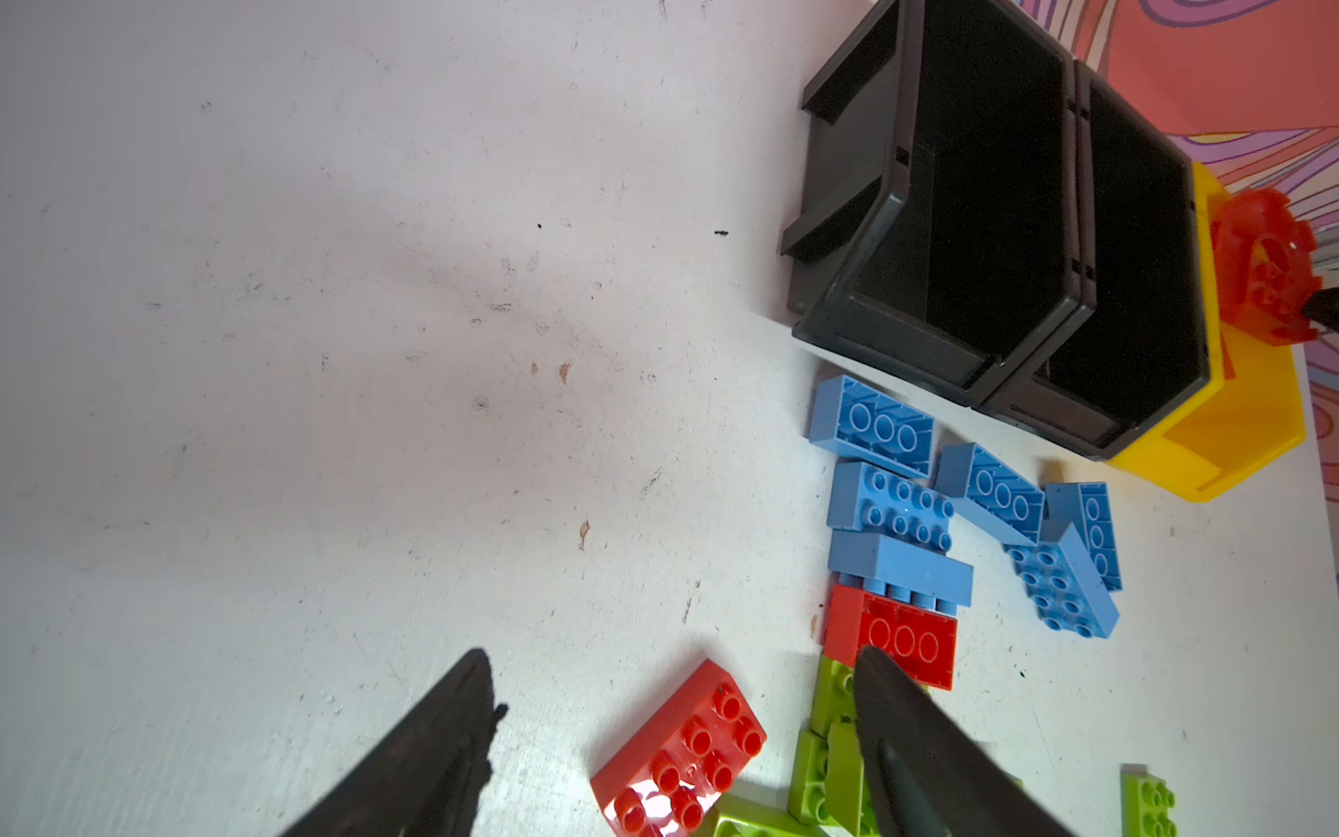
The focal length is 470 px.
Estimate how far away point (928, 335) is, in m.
0.228
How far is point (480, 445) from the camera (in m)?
0.183
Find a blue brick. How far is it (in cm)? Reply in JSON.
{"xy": [862, 425], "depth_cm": 23.4}
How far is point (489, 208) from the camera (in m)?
0.198
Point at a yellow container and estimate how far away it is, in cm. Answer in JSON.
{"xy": [1229, 431], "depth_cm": 32.4}
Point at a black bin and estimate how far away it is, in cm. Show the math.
Location: (1099, 385)
Opposite edges: (1078, 452), (1167, 139)
Size in pixels = √((1167 - 1078)² + (452 - 139)²) = 325 px
Physical size ≈ 18.7 cm
Distance from the camera = focal length × physical size / size in pixels = 470 × 18.7 / 325 = 27.0 cm
